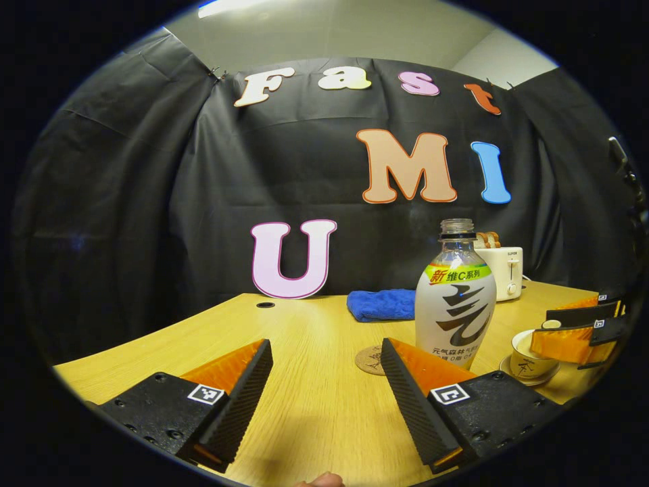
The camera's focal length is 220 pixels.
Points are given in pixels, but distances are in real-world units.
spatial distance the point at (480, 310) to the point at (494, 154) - 0.881 meters
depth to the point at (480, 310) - 0.150 meters
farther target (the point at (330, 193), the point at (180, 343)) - The point at (330, 193)
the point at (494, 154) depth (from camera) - 0.616 meters
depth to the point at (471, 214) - 0.644 meters
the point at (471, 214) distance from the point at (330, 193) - 0.516 meters
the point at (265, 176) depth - 0.703 meters
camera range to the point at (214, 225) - 0.680 meters
